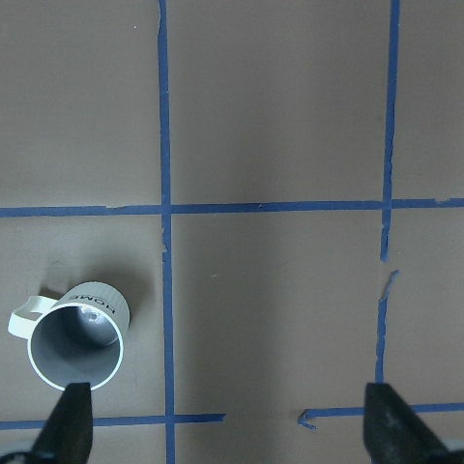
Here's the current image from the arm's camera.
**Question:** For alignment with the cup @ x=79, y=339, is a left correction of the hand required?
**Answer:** yes

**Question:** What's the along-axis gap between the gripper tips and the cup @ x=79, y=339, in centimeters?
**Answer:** 32.3 cm

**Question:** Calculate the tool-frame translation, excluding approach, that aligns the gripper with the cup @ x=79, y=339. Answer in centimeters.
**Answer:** 13.6 cm to the left, then 9.6 cm down

